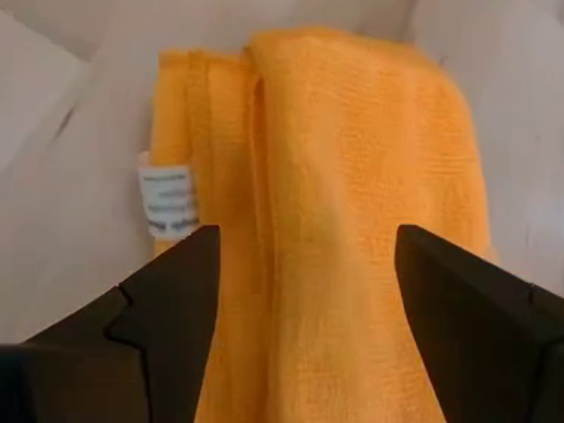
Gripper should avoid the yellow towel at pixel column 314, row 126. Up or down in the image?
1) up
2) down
2
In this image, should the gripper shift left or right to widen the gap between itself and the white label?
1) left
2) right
2
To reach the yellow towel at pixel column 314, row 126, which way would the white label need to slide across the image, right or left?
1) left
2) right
2
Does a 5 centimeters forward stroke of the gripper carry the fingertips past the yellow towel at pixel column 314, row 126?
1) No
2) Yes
2
